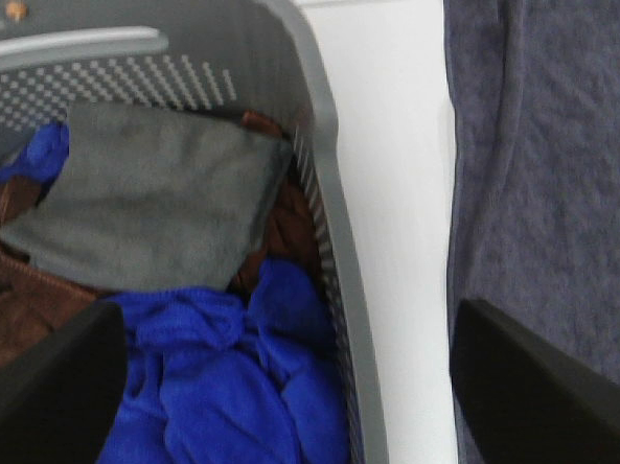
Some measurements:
Q: How close are the fingertips to the grey basket seen at (322, 184), distance-wise?
A: 13.0 cm
Q: From the tips of the fingers, how far forward along the approach axis is the towel seen at (543, 152)?
A: 29.4 cm
Q: Should the TCP slide left or right to align with the towel seen at (543, 152)?
A: right
